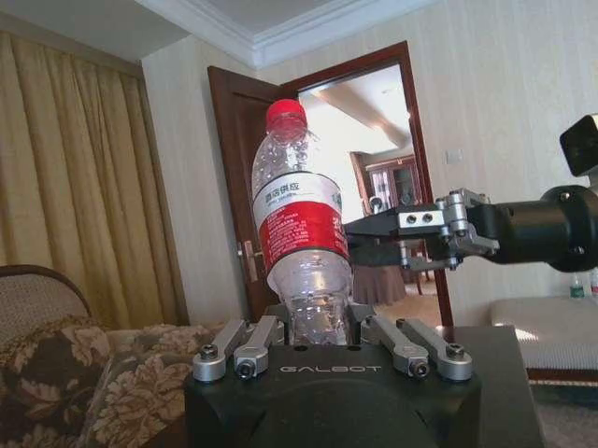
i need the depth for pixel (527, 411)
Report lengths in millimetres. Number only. 451
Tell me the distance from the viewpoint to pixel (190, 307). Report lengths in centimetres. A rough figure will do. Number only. 234
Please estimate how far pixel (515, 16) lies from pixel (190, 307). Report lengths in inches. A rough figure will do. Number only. 102
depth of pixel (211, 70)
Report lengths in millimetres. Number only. 2062
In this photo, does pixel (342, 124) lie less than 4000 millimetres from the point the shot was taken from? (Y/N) Y.
